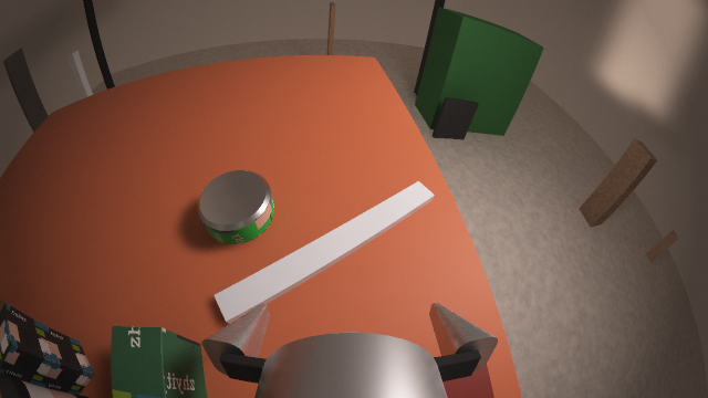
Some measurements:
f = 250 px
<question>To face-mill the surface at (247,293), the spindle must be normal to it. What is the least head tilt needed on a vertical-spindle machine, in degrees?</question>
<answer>0 degrees</answer>
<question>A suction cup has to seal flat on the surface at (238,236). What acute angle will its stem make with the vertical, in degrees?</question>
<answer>90 degrees</answer>
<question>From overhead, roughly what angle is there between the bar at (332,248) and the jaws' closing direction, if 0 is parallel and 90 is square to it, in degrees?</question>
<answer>37 degrees</answer>
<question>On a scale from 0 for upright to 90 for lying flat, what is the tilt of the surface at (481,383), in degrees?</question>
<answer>90 degrees</answer>
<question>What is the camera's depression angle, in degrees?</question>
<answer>49 degrees</answer>
